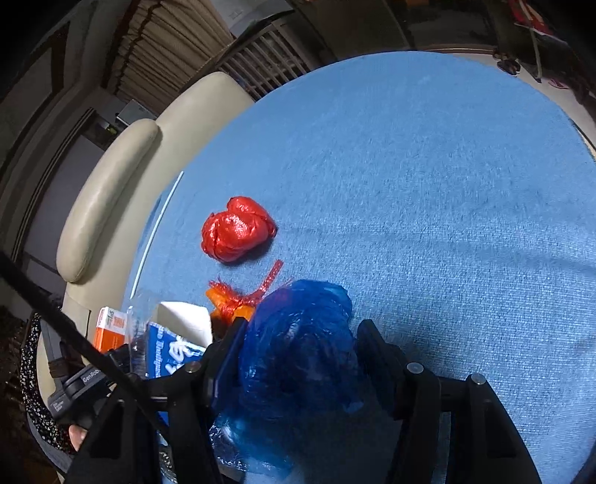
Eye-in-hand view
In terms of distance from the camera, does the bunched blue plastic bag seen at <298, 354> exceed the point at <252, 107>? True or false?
False

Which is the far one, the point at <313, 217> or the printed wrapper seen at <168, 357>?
point at <313, 217>

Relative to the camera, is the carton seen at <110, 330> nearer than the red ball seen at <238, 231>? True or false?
False

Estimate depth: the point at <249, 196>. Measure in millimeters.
263

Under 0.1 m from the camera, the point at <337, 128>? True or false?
False

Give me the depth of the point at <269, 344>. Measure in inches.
3.6

